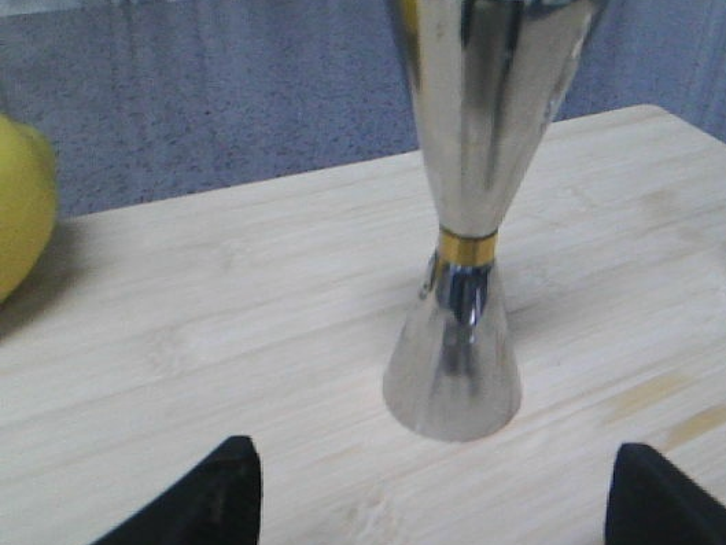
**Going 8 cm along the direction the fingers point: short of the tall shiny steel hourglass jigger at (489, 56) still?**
no

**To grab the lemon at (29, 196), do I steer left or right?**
left

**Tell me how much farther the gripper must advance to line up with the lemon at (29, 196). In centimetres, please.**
~9.8 cm

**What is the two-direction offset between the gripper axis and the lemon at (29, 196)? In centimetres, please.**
left 11.6 cm / up 2.9 cm

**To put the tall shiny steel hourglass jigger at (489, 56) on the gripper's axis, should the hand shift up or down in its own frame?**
up

